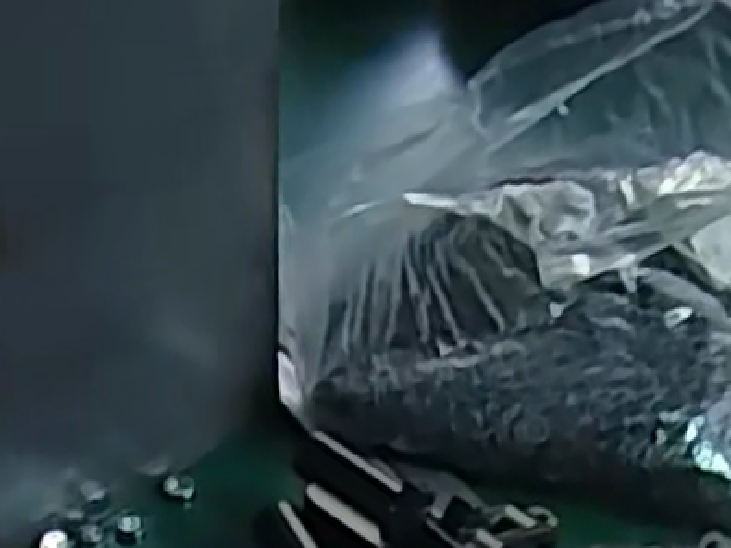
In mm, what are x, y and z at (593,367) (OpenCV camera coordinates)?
(91, 37, 526)

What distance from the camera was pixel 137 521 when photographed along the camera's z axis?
1.619ft

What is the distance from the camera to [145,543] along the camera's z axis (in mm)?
489

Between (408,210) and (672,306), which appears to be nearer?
(408,210)

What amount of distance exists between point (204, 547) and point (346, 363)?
8.9 cm

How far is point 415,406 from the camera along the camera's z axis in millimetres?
512

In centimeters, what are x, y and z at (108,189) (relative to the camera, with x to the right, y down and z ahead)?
(-10.2, -3.3, 52.0)

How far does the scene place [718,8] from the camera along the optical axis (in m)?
0.477

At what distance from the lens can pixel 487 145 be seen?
0.496 meters

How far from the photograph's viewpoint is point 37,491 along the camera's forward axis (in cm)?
49.1

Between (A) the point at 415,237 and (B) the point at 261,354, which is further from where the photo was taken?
(B) the point at 261,354

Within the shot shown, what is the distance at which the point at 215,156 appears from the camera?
0.520 metres

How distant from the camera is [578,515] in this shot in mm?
505

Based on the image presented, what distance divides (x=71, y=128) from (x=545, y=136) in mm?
181

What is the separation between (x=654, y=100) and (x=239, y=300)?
0.187m

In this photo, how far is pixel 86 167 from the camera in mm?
507

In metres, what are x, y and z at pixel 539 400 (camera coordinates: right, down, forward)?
(0.068, 0.049, 0.515)

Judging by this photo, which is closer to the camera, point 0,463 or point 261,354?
point 0,463

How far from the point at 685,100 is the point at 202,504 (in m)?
0.242

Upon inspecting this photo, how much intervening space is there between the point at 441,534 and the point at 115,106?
0.659 feet

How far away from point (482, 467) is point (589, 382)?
0.055m
